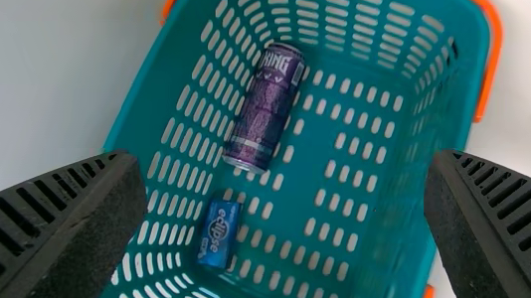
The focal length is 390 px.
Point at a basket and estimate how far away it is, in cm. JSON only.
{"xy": [319, 290], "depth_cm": 45.1}
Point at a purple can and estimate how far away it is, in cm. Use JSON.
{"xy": [256, 136], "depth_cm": 44.4}
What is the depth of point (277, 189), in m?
0.483
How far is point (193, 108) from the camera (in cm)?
39.0
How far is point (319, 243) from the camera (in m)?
0.463
